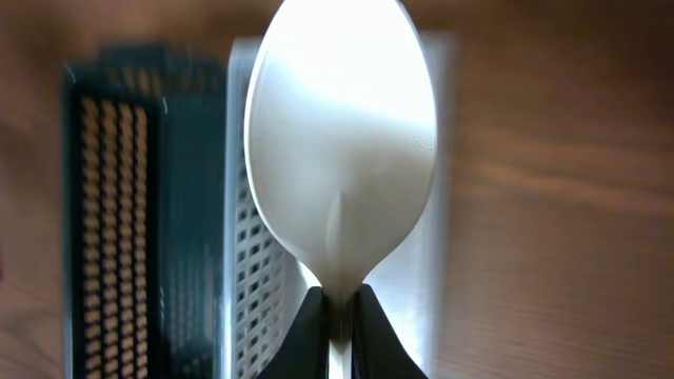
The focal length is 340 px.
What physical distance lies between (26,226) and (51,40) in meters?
0.20

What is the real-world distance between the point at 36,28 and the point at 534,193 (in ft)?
1.59

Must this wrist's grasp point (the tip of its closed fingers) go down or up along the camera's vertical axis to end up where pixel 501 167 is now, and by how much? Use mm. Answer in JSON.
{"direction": "up", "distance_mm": 50}

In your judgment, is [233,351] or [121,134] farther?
[121,134]

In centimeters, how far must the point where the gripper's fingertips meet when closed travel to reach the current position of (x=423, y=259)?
19.1

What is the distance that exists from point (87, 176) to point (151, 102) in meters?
0.08

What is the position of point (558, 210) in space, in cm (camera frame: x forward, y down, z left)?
(24.8, 1.6, -16.4)

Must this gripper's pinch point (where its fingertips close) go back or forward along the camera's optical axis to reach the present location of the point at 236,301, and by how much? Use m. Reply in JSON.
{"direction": "forward", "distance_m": 0.126}

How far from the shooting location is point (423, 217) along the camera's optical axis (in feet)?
0.88

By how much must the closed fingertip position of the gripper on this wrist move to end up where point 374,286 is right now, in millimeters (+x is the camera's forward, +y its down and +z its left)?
(185, 46, -33)

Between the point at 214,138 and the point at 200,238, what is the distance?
9.1 cm

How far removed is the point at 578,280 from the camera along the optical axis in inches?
9.74

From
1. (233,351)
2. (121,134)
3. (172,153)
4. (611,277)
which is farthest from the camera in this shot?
(172,153)

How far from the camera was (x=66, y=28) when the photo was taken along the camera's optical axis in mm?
333

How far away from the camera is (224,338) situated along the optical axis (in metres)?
0.22

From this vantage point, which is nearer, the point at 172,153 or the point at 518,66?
the point at 518,66

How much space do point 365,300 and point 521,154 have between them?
0.22 meters

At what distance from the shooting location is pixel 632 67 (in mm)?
232

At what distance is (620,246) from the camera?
0.24 m

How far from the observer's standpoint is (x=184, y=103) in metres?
0.30

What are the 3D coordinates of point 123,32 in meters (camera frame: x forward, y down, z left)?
(0.319, -0.147, 0.198)

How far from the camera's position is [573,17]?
238 mm

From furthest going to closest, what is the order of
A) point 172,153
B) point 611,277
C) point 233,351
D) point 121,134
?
point 172,153 > point 121,134 > point 611,277 > point 233,351

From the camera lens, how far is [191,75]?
299 millimetres

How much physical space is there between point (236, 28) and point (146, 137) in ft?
0.40

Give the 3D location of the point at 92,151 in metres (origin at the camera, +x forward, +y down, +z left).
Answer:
(0.251, -0.027, 0.179)

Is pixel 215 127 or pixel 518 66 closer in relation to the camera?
pixel 518 66
